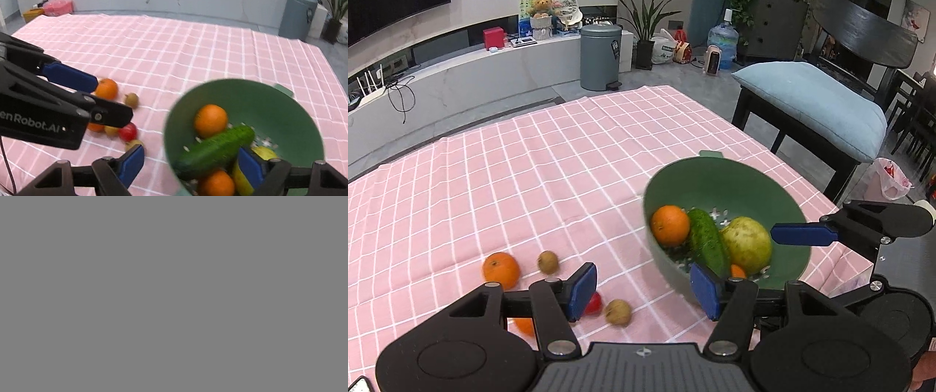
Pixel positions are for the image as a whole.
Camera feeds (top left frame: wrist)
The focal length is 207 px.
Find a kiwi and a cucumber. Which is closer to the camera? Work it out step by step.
Kiwi: at (131, 99), depth ≈ 33.6 cm
Cucumber: at (217, 151), depth ≈ 21.8 cm
Compare the depths: 21.8 < 33.6
Answer: cucumber
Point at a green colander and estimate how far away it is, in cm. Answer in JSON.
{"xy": [283, 107], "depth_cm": 27.7}
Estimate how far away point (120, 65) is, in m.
0.44
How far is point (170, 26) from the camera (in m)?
0.59
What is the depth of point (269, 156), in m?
0.22
